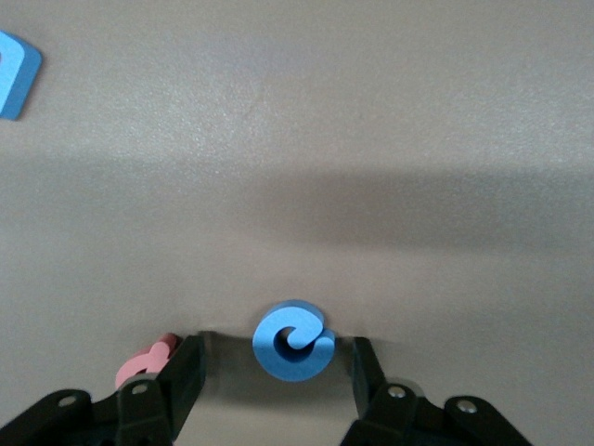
**Question:** Give the depth of pixel (375, 288) relative to the camera.
**Answer:** The distance between the camera and pixel (375, 288) comes out to 5.8 in.

**Question:** Depth reading at pixel (45, 280)?
**Answer:** The photo places pixel (45, 280) at a depth of 6.2 in.

**Question:** distance from camera to pixel (239, 433)?
**Answer:** From the viewpoint of this photo, pixel (239, 433) is 6.4 in away.

